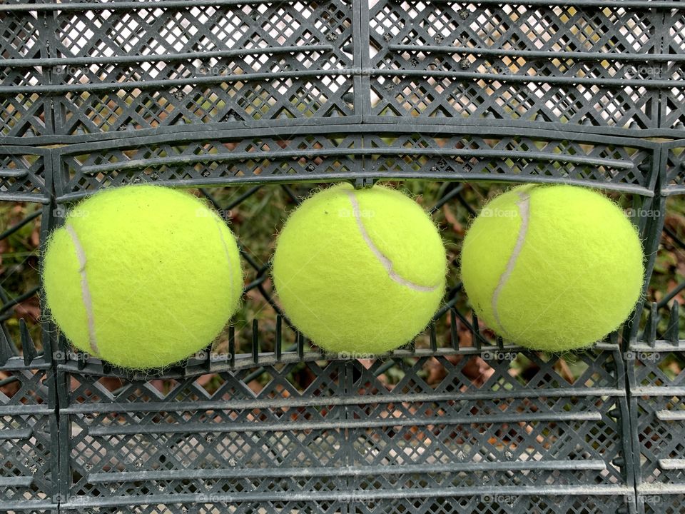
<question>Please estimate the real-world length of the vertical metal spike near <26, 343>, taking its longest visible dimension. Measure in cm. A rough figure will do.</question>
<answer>2 cm.</answer>
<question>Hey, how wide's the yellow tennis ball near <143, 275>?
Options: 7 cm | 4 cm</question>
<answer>7 cm</answer>
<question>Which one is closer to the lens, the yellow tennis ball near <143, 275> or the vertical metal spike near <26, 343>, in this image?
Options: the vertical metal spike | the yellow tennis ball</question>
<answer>the yellow tennis ball</answer>
